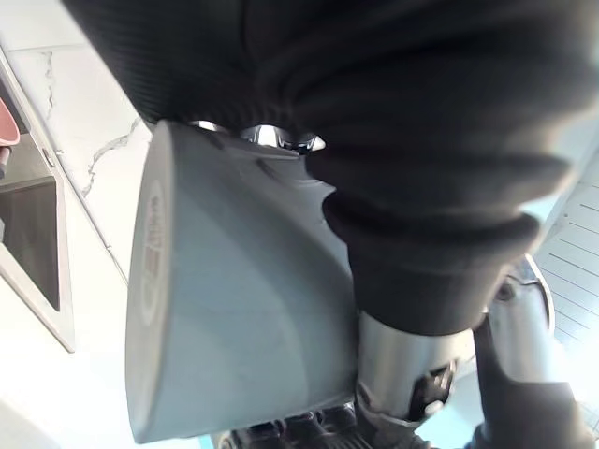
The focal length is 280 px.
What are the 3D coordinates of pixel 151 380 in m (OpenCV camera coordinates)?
(-0.037, 0.035, 0.067)

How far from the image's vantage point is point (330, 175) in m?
0.06

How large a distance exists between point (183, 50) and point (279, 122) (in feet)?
0.10

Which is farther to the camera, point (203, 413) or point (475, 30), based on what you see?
point (203, 413)

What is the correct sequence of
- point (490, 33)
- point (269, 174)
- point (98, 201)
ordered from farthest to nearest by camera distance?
1. point (98, 201)
2. point (269, 174)
3. point (490, 33)

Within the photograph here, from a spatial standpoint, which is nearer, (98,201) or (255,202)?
(255,202)

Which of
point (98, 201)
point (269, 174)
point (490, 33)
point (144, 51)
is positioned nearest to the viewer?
point (490, 33)

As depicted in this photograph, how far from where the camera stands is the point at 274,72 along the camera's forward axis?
0.06 meters

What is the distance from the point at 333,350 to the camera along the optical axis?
3.21 inches

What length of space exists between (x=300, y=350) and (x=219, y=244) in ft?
0.12

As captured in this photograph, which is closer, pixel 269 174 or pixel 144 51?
pixel 144 51

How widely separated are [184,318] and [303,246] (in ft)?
0.12

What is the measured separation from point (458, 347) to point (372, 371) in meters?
0.02

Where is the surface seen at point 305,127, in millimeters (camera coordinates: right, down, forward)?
(0, -23, 61)

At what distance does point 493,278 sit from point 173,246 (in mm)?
75

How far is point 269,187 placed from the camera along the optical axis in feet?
0.27

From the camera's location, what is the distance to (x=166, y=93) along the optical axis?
0.08 meters

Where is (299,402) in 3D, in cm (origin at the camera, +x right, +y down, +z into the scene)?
(-0.2, 4.8, 8.0)

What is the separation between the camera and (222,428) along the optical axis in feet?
0.24

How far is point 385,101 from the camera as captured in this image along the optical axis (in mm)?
46

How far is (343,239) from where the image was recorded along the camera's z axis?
6.6 cm

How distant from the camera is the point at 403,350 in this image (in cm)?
7.2

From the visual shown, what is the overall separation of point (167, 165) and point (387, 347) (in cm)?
7.5
